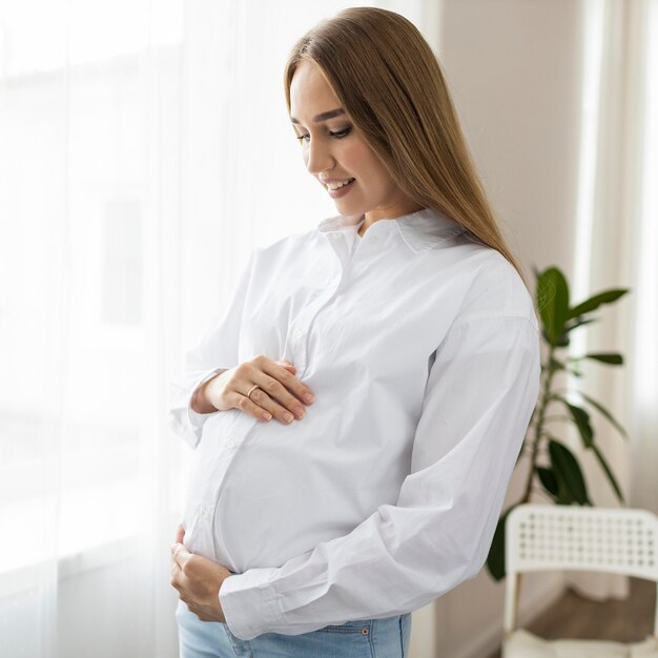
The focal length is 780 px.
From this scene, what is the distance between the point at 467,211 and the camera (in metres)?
1.15

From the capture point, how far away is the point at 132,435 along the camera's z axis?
157 centimetres

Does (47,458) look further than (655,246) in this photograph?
No

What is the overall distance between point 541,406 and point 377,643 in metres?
1.54

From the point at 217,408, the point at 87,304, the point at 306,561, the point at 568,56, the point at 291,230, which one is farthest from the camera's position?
the point at 568,56

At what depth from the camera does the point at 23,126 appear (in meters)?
1.30

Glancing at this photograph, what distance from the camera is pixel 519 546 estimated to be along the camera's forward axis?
80.7 inches

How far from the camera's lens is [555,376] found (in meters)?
3.18

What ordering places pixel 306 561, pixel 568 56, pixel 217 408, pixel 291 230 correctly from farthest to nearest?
pixel 568 56 > pixel 291 230 > pixel 217 408 > pixel 306 561

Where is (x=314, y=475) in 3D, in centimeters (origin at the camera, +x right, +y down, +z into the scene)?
(-2, 20, 107)

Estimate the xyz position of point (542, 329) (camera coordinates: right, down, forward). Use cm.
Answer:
(68, 0, 246)

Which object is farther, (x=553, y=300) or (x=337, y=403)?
(x=553, y=300)

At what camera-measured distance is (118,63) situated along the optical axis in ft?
4.83

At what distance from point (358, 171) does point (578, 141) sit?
234 cm

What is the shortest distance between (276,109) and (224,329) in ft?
2.36

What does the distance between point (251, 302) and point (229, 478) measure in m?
0.36

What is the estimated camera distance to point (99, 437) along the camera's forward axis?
4.93ft

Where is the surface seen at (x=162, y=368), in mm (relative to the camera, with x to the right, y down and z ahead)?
(-331, 78, 1544)

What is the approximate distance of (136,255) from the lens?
1.54m

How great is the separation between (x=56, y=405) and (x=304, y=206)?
0.83 metres

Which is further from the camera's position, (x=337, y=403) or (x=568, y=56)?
(x=568, y=56)

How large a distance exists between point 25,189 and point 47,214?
54mm

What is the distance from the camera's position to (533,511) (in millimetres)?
2062
